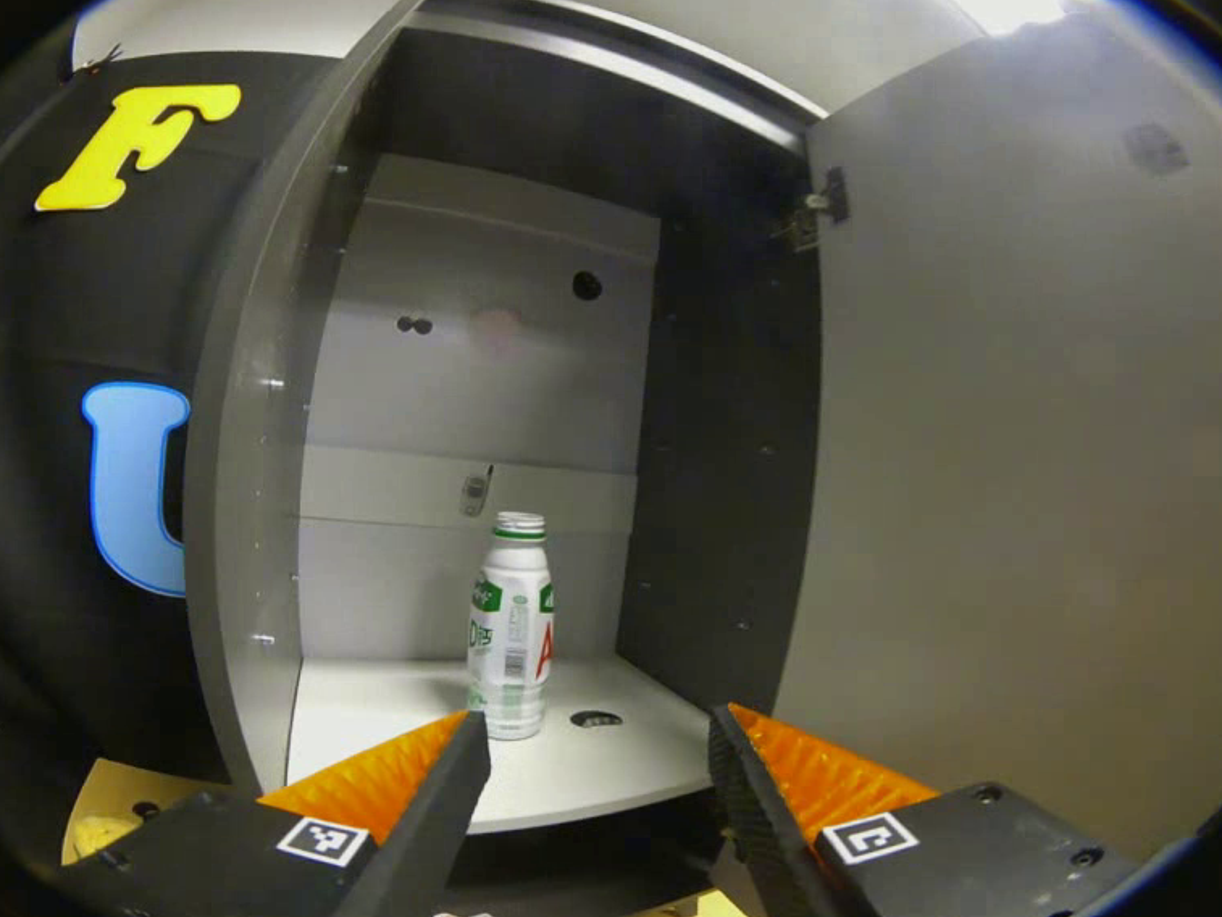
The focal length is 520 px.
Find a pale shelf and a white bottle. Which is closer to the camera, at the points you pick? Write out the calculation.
Pale shelf: pixel (569, 766), depth ≈ 32.9 cm
White bottle: pixel (510, 630), depth ≈ 36.7 cm
Compare the depths: 32.9 < 36.7
Closer to the camera: pale shelf
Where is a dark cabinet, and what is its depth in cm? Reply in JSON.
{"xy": [260, 414], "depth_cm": 23.4}
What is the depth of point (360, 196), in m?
0.419
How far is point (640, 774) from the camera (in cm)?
32.2
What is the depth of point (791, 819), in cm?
7.8
